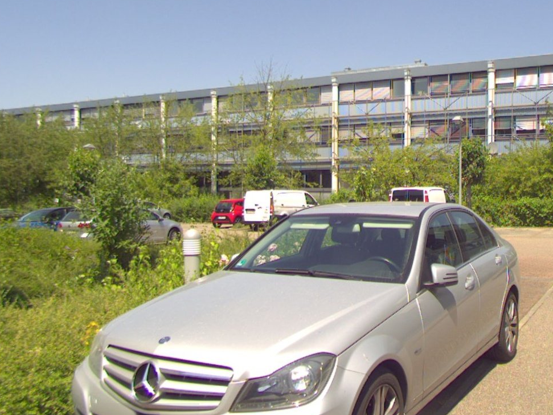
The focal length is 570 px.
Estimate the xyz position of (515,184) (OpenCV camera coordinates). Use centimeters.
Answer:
(1131, -102, 2567)

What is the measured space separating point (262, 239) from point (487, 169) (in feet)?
67.4

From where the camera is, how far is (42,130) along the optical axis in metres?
48.6

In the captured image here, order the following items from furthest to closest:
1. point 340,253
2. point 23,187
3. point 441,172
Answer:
1. point 23,187
2. point 441,172
3. point 340,253

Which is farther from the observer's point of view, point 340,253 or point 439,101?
point 439,101

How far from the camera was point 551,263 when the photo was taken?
39.9 ft

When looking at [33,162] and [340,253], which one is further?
[33,162]

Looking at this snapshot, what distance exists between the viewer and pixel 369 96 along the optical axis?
134ft

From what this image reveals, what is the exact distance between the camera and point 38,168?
1816 inches

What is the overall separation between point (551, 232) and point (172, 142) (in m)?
34.9

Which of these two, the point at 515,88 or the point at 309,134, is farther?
the point at 309,134

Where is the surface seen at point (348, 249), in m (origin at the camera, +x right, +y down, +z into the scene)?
(0.64, 0.36, 4.98)

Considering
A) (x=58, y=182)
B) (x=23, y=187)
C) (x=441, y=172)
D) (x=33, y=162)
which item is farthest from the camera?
(x=23, y=187)

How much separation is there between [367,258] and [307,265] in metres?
0.94

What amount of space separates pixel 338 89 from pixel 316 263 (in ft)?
129

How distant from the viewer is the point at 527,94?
35278mm

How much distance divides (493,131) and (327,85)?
44.6 ft

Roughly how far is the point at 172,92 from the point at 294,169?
1969 centimetres

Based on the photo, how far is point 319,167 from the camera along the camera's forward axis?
145 ft

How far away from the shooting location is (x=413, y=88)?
1748 inches

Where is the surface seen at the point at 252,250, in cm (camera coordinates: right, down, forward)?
(-17, 32, 442)

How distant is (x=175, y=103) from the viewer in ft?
178

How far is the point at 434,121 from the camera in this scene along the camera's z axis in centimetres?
4358
